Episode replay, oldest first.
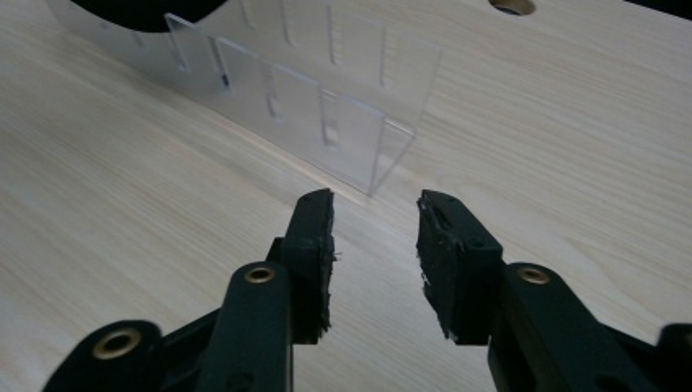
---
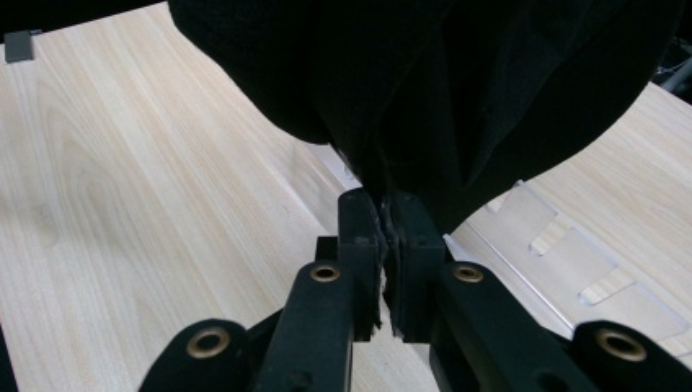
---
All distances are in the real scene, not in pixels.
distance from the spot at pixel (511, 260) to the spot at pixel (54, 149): 35.7 cm
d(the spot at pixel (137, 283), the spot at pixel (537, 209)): 25.5 cm
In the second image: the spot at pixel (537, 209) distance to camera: 21.5 cm
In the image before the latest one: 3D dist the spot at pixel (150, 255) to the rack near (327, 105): 12.2 cm
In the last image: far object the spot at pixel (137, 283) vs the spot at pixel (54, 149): the spot at pixel (54, 149)
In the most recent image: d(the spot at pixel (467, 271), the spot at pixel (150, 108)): 31.7 cm
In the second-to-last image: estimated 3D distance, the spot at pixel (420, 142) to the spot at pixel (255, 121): 11.1 cm
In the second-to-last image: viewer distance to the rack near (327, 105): 17.5 cm
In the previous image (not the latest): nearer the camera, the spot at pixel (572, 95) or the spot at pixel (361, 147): the spot at pixel (361, 147)
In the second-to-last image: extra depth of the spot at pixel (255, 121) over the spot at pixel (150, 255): 4.0 cm
